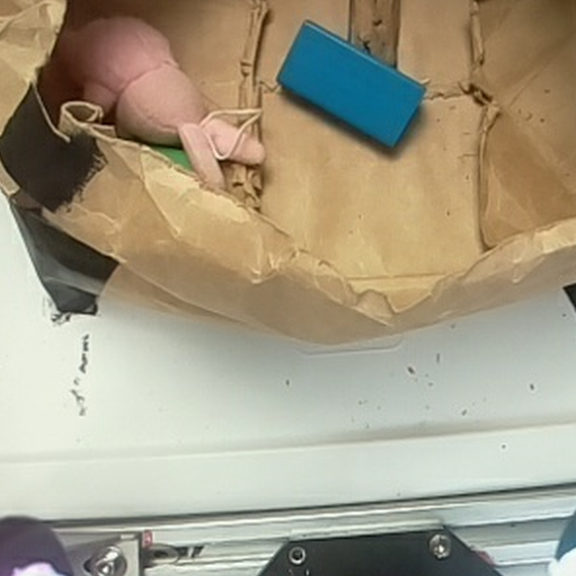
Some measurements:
longest dimension the blue block
(in centimetres) Answer in a sentence. In real life, the blue block is about 6.0 centimetres long.
Planning a pinch grasp: is the blue block narrower than the 1 centimetre finger gap? No
